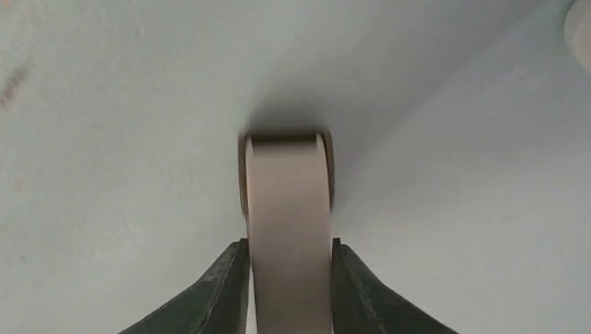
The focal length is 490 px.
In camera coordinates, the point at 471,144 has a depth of 16.4 cm.
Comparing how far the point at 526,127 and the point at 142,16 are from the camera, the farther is the point at 526,127.
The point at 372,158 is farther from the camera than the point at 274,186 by 3.9 cm.
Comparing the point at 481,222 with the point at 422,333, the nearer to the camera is the point at 422,333.
